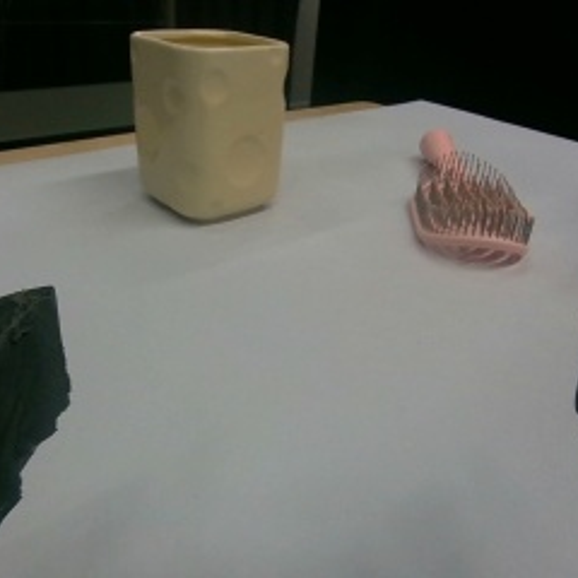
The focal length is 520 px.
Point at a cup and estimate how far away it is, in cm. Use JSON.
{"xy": [210, 73], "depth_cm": 29.9}
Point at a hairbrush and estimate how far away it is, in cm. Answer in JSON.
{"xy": [473, 222], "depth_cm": 34.3}
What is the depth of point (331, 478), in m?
0.186
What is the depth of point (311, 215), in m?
0.379
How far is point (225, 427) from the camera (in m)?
0.202
